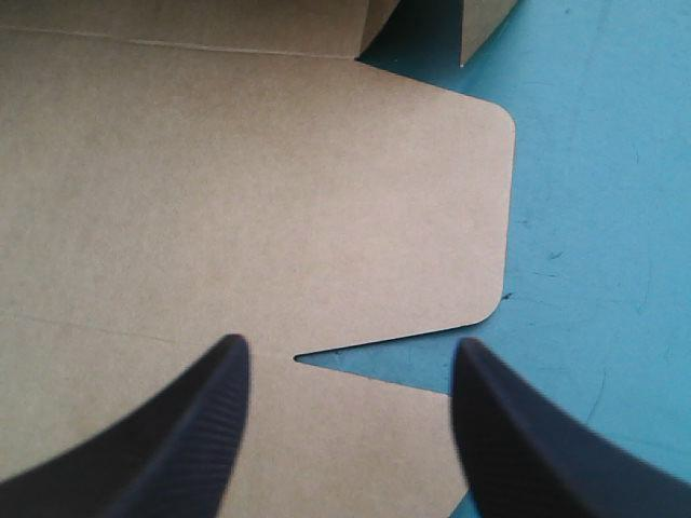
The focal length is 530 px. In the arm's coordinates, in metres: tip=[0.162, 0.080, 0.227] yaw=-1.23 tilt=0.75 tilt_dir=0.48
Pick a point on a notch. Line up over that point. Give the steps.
Notch: pixel (378, 362)
Spot straight below the gripper: (381, 410)
Error right in the picture ≈ -0.001 m
Error up in the picture ≈ 0.023 m
Picture right, in the arm's axes = (cos(yaw), sin(yaw)) = (cos(-1.23), sin(-1.23)) = (0.334, -0.942)
Picture up, in the arm's axes = (-sin(yaw), cos(yaw)) = (0.942, 0.334)
Move = error right × picture right + error up × picture up = -0.001 × (0.334, -0.942) + 0.023 × (0.942, 0.334) = (0.021, 0.009) m
New position = tip + move = (0.162, 0.080) + (0.021, 0.009) = (0.183, 0.089) m
Distance to move = √(0.021² + 0.009²) = 0.023 m
Lined up before the move (within 0.02 m)? 0.023 ≥ 0.02, so no
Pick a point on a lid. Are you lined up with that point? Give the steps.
Lid: pixel (215, 194)
Spot straight below the gripper: (381, 410)
Error right in the picture ≈ -0.091 m
Error up in the picture ≈ 0.113 m
Picture right, in the arm's axes = (cos(yaw), sin(yaw)) = (cos(-1.23), sin(-1.23)) = (0.334, -0.942)
Picture up, in the arm's axes = (-sin(yaw), cos(yaw)) = (0.942, 0.334)
Move = error right × picture right + error up × picture up = -0.091 × (0.334, -0.942) + 0.113 × (0.942, 0.334) = (0.076, 0.123) m
New position = tip + move = (0.162, 0.080) + (0.076, 0.123) = (0.238, 0.203) m
Distance to move = √(0.076² + 0.123²) = 0.145 m
Lined up (within 0.02 m)? 0.145 ≥ 0.02, so no
